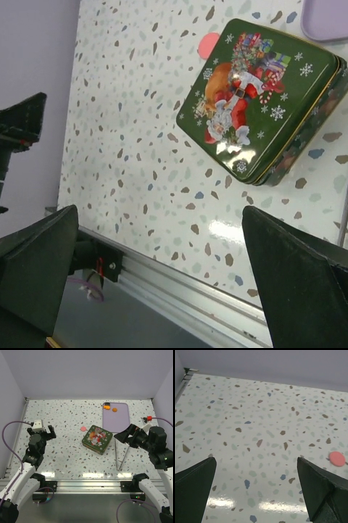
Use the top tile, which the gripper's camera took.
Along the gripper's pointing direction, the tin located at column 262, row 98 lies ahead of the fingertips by 8 in.
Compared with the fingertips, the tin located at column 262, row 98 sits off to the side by 5 in to the right.
